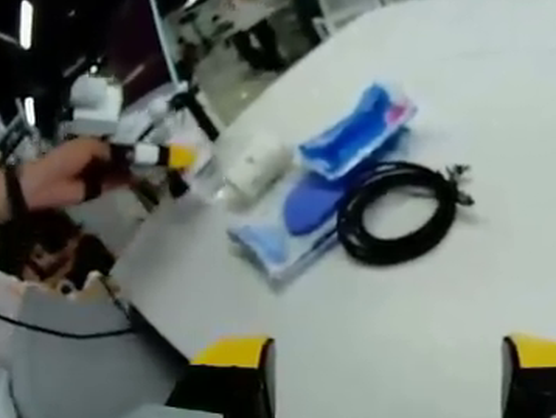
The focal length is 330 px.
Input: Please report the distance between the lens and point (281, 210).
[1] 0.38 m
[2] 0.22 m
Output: 1
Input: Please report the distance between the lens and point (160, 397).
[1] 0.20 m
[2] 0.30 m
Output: 2
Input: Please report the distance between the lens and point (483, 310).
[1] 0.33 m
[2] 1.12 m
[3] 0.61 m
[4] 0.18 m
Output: 4
